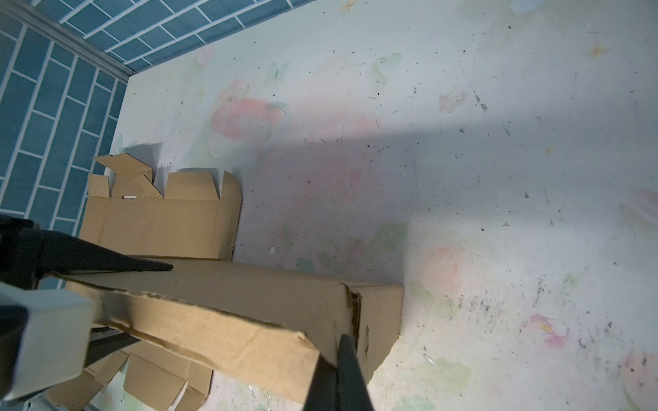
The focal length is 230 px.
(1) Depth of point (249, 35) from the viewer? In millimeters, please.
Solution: around 454 millimeters
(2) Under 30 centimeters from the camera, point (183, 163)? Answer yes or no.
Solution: no
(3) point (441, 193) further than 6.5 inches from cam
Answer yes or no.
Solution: yes
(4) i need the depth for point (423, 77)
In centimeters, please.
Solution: around 29.4 centimeters
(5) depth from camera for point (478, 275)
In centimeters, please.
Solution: around 23.2 centimeters
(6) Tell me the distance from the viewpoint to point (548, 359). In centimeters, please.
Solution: around 20.0 centimeters
